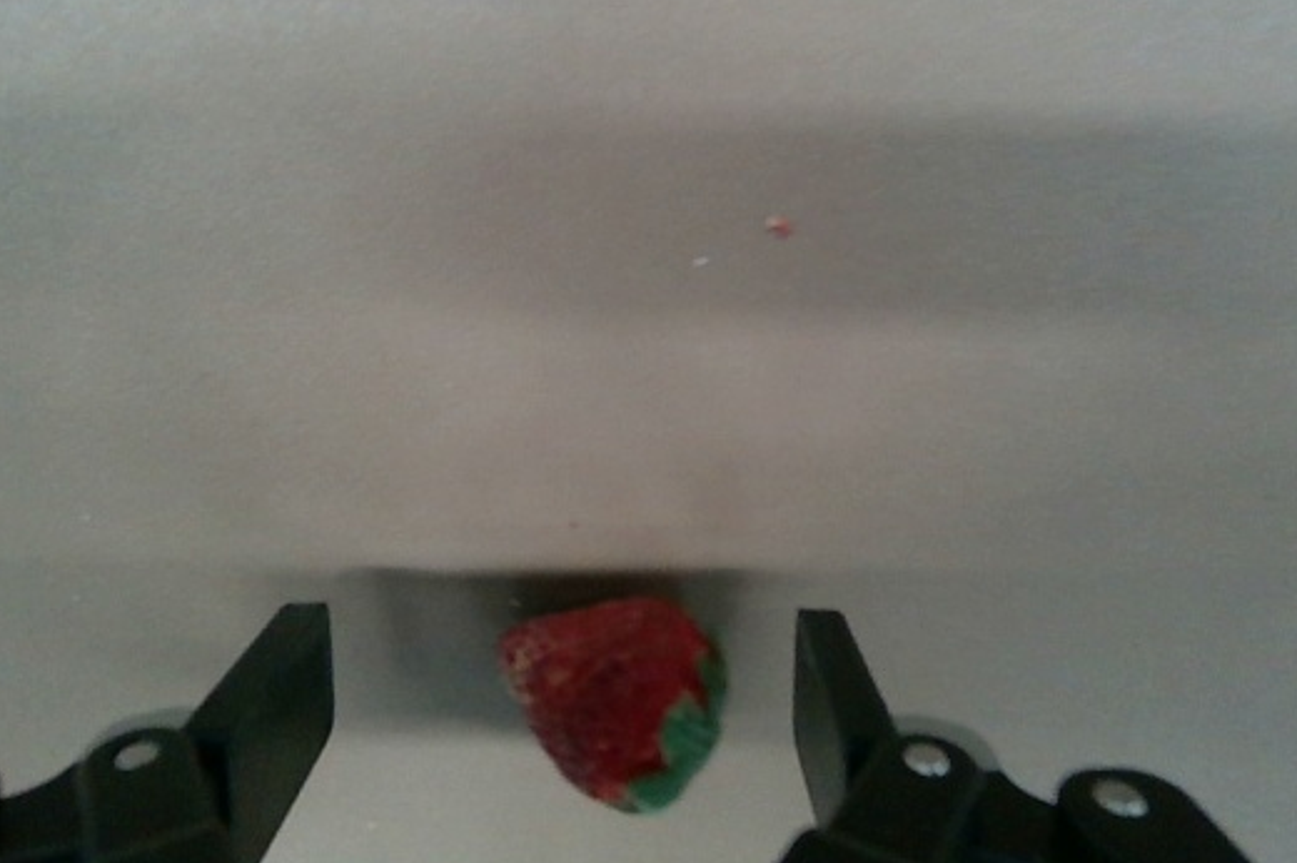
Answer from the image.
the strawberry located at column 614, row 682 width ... 3.1 cm
